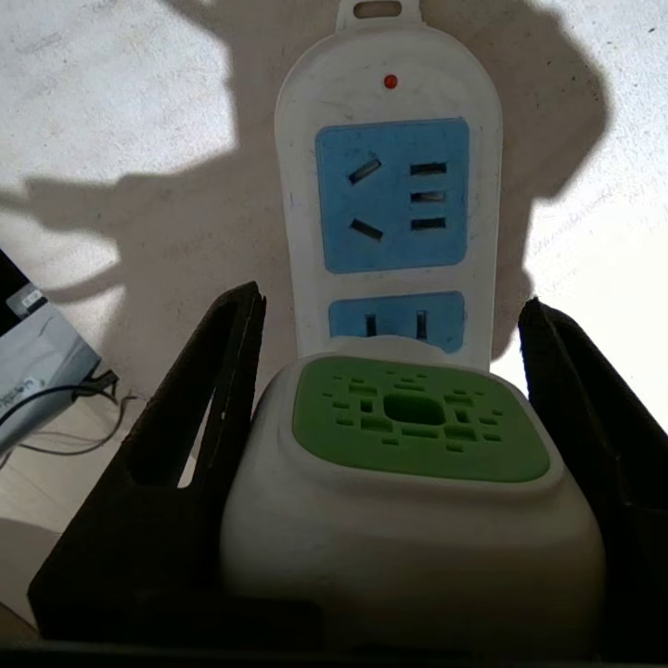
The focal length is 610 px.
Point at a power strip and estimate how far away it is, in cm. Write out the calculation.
Pixel: (387, 119)
Opposite edges: (281, 176), (499, 187)
Size in the image = sqrt((499 - 281)**2 + (187 - 176)**2) = 218 px
Real size ~ 5.7 cm
Depth = focal length * real size / size in the image = 610 * 5.7 / 218 = 15.9 cm
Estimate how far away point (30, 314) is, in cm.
80.9
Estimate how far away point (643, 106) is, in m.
0.171
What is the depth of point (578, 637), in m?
0.071
